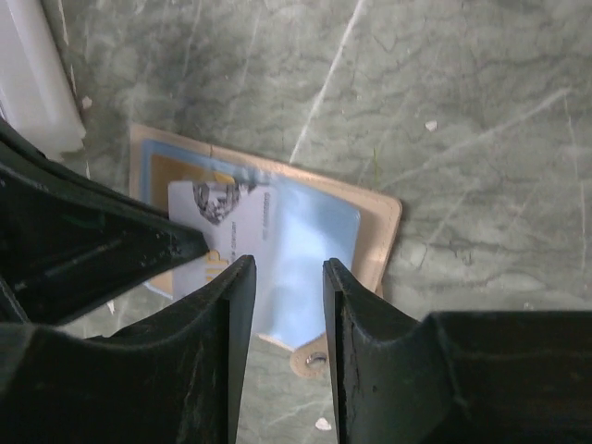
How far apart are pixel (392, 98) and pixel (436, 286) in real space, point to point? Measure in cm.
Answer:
Somewhere around 8.6 cm.
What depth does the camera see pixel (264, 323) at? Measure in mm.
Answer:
Maybe 208 mm.
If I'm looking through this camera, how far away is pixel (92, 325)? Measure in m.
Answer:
Looks like 0.288 m.
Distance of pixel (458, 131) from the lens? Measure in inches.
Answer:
About 5.7 in.
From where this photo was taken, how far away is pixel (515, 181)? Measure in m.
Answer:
Pixel (515, 181) sits about 0.141 m away.
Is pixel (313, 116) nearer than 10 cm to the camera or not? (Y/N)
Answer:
N
